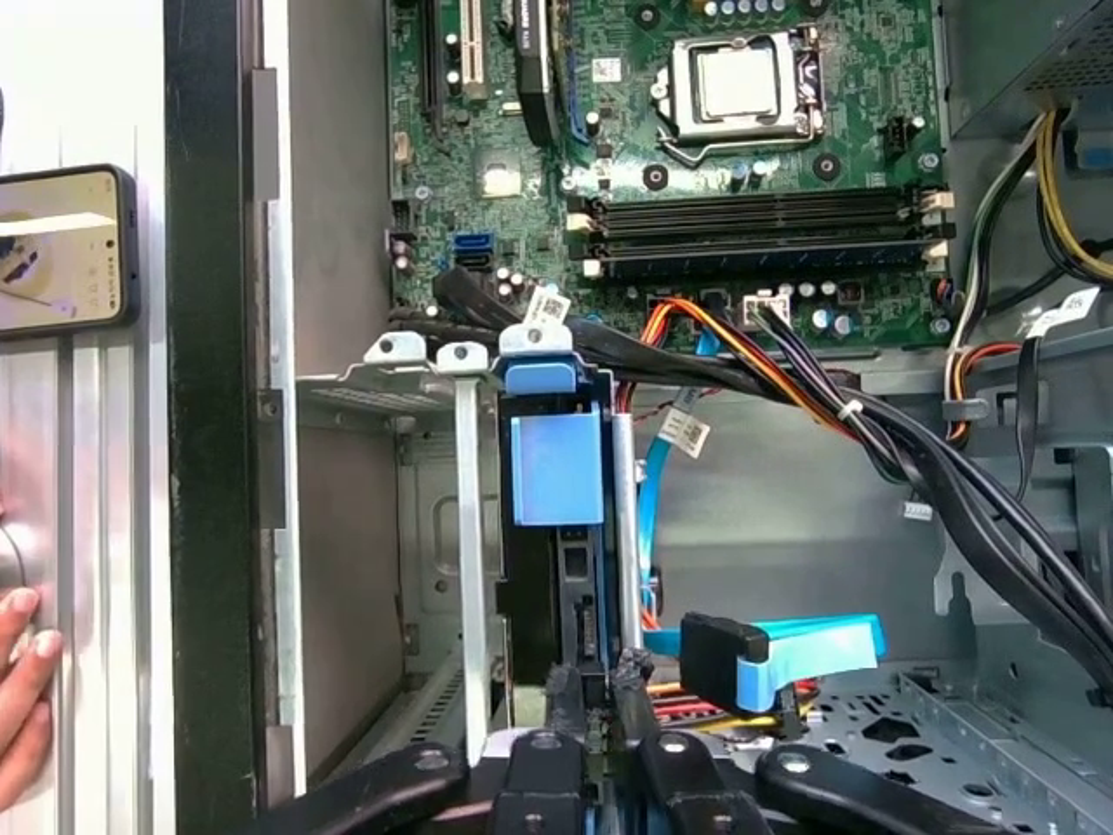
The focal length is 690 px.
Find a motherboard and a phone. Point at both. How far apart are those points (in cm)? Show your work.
Motherboard: at (696, 157), depth ≈ 30.2 cm
Phone: at (68, 253), depth ≈ 32.8 cm
Offset across the image ≈ 29.9 cm
Depth offset = 32.8 - 30.2 = 2.6 cm
Straight-line distance = √(offset across the image² + depth offset²) = √(29.9² + 2.6²) = 30.0 cm
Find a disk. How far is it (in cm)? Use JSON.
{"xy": [557, 574], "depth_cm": 16.8}
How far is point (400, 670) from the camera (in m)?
0.301
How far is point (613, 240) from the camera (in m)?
0.301
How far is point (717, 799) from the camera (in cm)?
9.0
